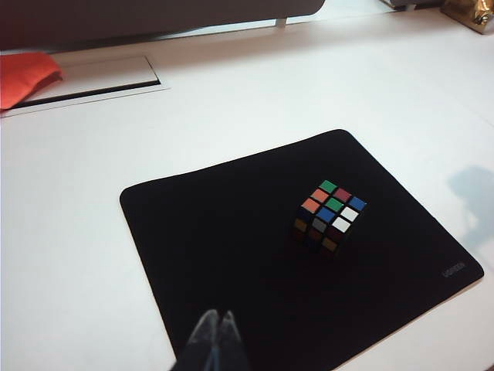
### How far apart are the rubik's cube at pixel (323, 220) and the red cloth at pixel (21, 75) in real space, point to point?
506 mm

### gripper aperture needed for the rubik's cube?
56 mm

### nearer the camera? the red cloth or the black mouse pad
The black mouse pad

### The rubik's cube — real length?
79 mm

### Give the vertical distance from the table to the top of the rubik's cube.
62 mm

